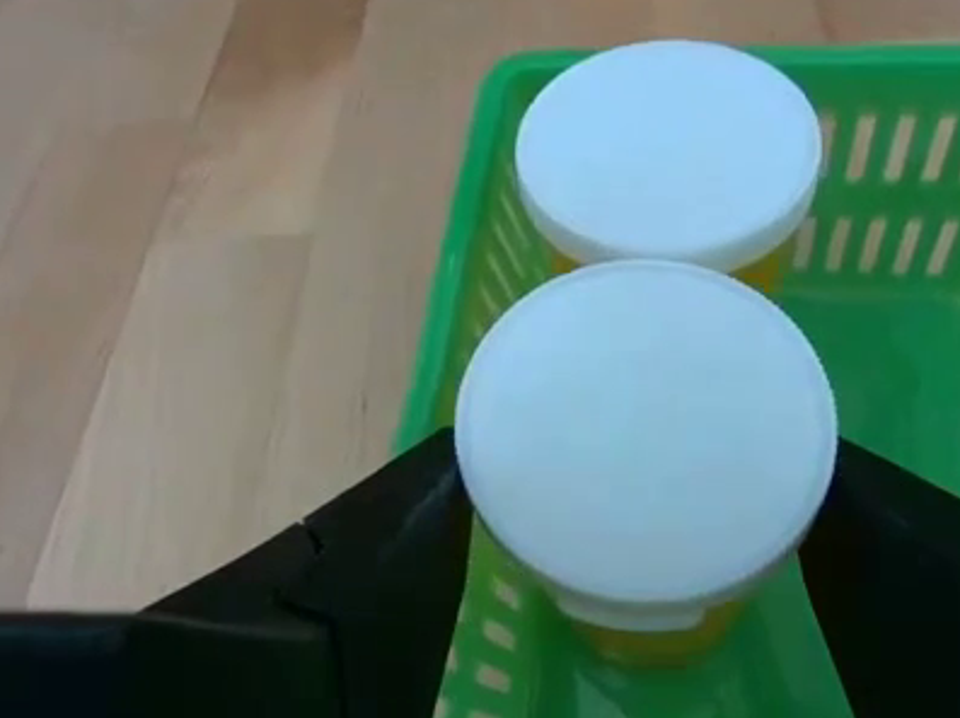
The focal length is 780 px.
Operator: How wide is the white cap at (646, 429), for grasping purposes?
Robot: 44 mm.
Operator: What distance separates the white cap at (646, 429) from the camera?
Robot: 93 mm.
